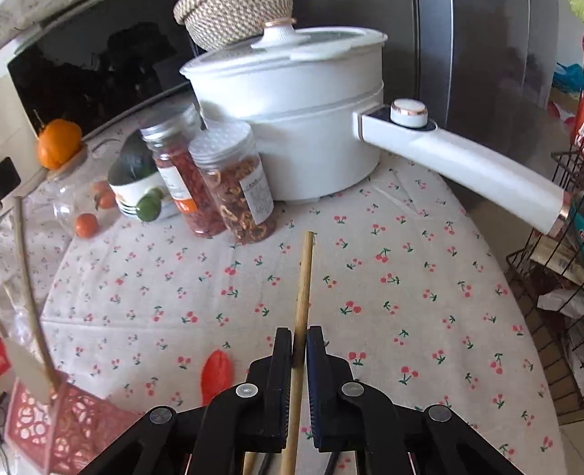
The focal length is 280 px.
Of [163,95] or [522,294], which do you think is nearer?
[522,294]

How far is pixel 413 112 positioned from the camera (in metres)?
0.21

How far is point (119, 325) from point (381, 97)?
0.38m

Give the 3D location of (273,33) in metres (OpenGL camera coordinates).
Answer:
(-0.023, 0.227, -0.251)

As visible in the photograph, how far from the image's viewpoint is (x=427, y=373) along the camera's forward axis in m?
0.18

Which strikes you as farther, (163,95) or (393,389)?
(163,95)

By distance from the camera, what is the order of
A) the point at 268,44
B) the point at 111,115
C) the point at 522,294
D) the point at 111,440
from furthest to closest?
the point at 111,115, the point at 522,294, the point at 268,44, the point at 111,440

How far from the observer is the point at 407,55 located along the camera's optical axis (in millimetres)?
379

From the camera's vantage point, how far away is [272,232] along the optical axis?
30.8cm

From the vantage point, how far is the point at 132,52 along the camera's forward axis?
1.176 feet

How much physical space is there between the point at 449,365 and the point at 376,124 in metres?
0.22

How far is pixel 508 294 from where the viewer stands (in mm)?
205

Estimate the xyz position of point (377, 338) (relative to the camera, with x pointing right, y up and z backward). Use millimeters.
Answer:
(69, -80, -208)

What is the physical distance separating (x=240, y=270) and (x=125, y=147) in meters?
0.25

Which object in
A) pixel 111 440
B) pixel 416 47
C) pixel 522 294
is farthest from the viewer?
pixel 416 47

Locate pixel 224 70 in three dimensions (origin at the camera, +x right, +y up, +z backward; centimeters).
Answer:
(-6.0, 14.9, -21.3)

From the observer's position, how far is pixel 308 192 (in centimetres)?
30.9

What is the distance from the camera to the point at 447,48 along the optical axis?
0.31 m

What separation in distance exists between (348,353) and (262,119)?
215mm

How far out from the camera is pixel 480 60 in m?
0.34

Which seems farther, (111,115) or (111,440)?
(111,115)

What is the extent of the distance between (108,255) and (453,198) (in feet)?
1.50

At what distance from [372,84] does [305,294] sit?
230mm
